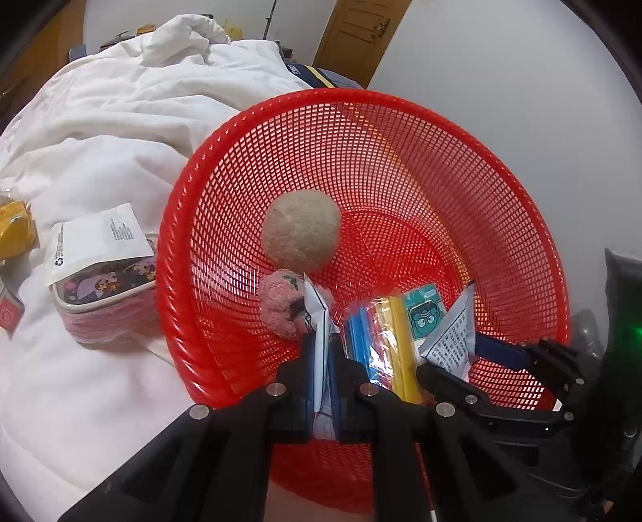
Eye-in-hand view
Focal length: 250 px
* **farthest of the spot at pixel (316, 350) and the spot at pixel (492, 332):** The spot at pixel (492, 332)
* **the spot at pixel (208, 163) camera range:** 143 millimetres
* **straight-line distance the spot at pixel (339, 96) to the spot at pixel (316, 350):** 208 millimetres
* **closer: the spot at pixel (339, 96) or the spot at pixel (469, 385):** The spot at pixel (469, 385)
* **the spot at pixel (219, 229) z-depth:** 160 millimetres
